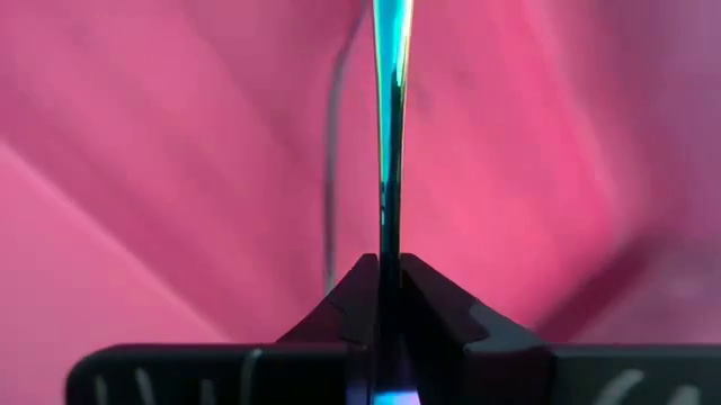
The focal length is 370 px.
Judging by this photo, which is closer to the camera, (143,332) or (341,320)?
(341,320)

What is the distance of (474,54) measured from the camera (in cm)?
13.5

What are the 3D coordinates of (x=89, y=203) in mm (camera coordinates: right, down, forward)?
(-81, -1, 109)

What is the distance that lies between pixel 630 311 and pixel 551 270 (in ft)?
0.12

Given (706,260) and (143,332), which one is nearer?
(143,332)

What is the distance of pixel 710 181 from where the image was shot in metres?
0.13

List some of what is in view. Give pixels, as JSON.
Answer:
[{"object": "teal utensil", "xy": [390, 135]}]

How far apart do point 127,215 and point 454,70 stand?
122 mm

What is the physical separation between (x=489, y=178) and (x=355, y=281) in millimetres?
91

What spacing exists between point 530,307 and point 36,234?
0.19 m

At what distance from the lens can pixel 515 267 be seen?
0.543 feet

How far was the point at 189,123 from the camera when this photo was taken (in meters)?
0.11

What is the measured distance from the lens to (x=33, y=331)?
4.44 inches

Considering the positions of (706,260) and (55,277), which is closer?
(55,277)

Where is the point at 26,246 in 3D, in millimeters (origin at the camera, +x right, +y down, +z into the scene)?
(-98, 12, 107)

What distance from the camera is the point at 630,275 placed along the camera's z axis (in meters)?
0.17

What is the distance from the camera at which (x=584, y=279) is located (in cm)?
18.0

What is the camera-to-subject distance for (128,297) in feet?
0.39
